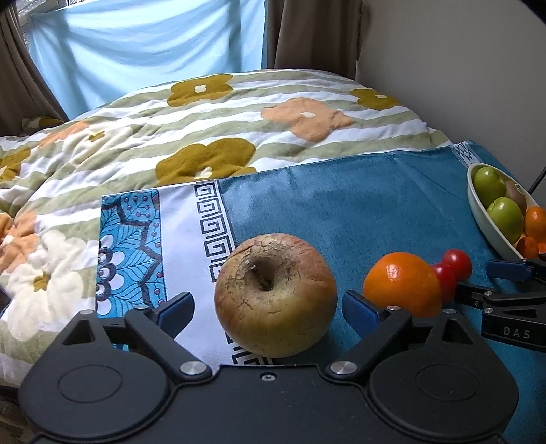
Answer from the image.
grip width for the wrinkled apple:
70 mm
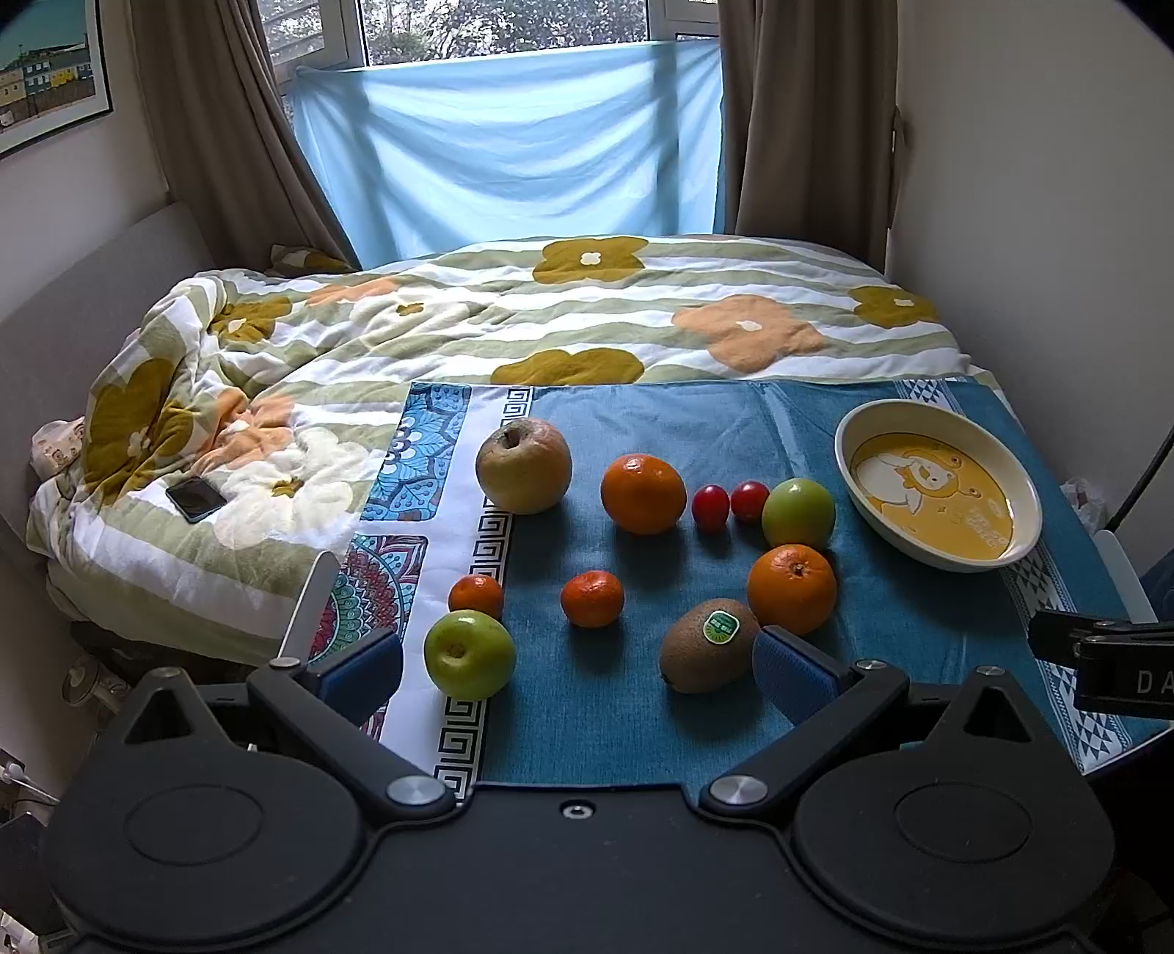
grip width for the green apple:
53 mm
